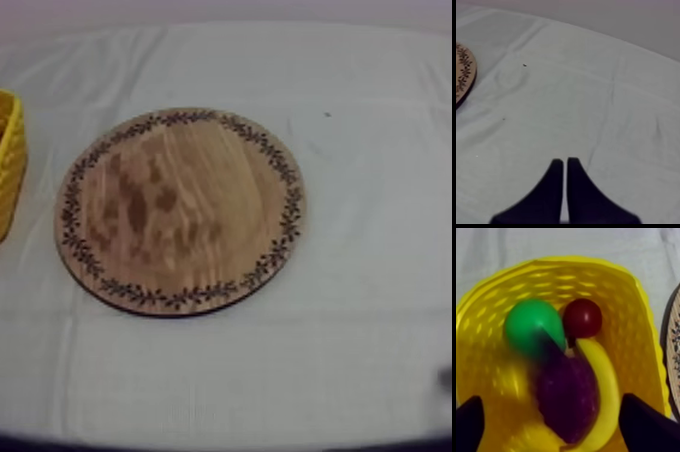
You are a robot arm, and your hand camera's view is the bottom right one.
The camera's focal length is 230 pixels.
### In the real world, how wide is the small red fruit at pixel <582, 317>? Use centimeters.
4.6 cm

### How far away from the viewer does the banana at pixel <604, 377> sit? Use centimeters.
25.8 cm

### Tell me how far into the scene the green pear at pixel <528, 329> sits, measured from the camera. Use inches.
9.5 in

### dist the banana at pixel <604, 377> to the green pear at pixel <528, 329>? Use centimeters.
10.2 cm

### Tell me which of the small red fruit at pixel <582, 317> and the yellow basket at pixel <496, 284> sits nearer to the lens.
the yellow basket

